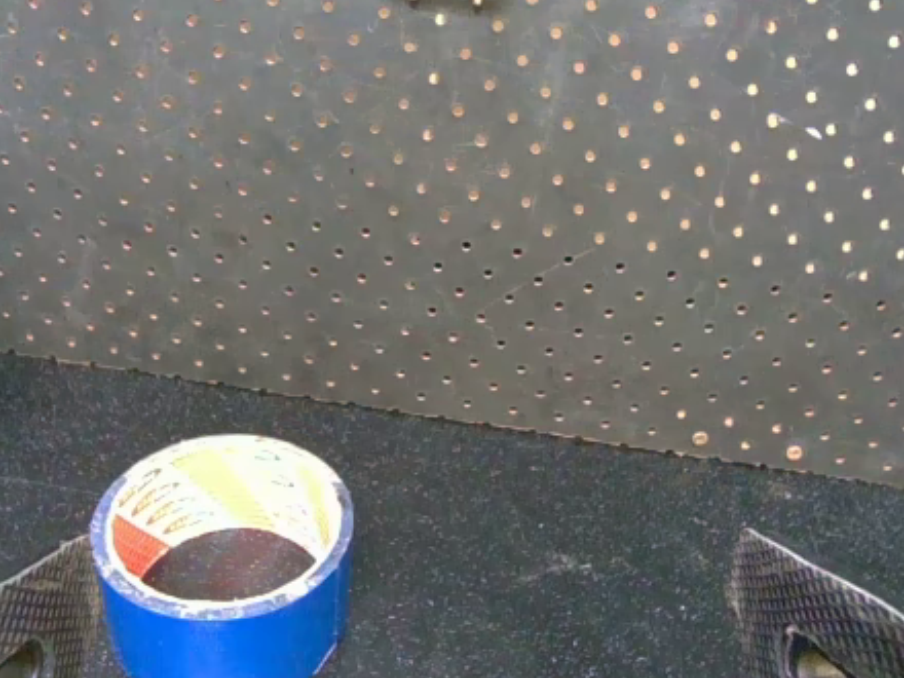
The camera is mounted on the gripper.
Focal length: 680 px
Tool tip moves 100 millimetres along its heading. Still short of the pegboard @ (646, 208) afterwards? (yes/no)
yes
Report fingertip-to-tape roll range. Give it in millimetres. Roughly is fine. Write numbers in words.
one hundred forty-one millimetres
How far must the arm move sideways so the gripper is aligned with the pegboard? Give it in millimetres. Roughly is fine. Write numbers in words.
right: one hundred five millimetres
